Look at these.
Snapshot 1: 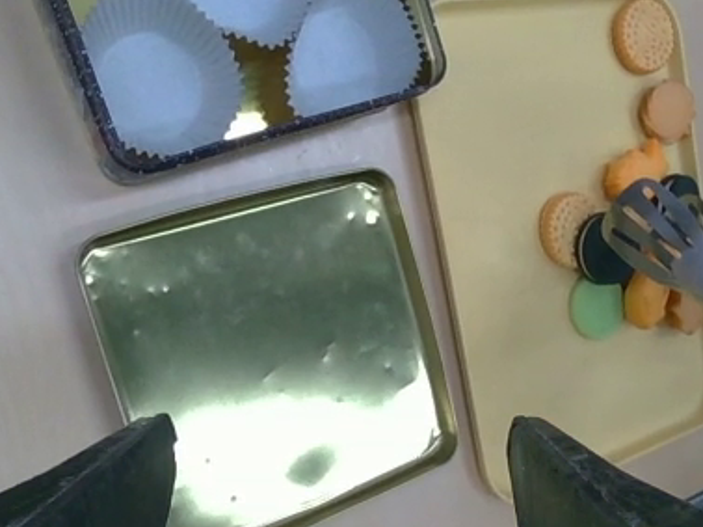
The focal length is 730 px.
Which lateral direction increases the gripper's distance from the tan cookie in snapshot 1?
left
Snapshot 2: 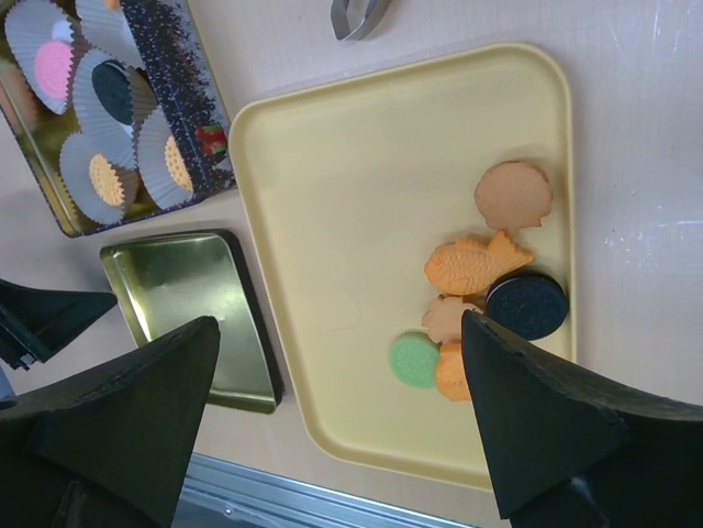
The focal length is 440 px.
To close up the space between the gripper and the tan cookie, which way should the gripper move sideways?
right
